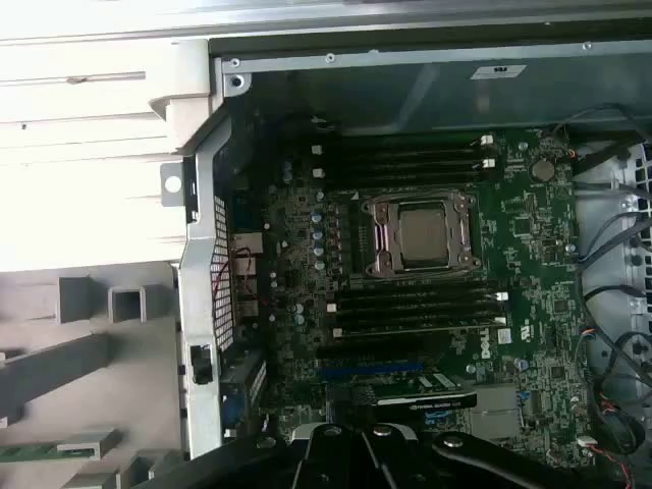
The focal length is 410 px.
Euclidean the spot at pixel <449, 117>–the spot at pixel <468, 80> (cm): 7.1
viewer distance to the spot at pixel <233, 289> (cm): 32.5
far object the spot at pixel <372, 324> vs the spot at pixel <234, 421>: spot at pixel <372, 324>
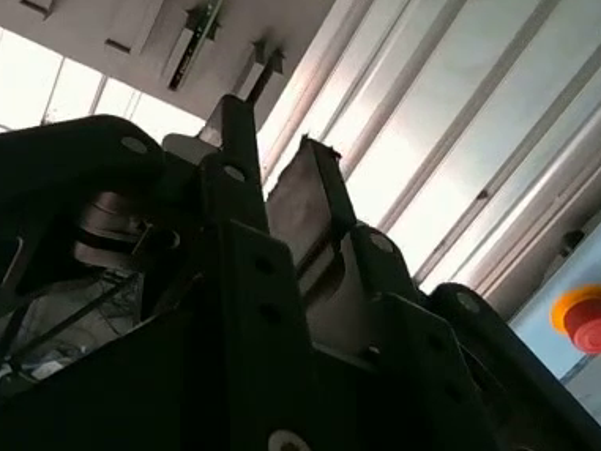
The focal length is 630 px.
Euclidean the spot at pixel <339, 190>–the spot at pixel <480, 190> (cm): 24.4
viewer distance to the spot at pixel <27, 136> (cm): 9.7
far object the spot at pixel <339, 190> vs the spot at pixel <491, 300>: spot at pixel <491, 300>
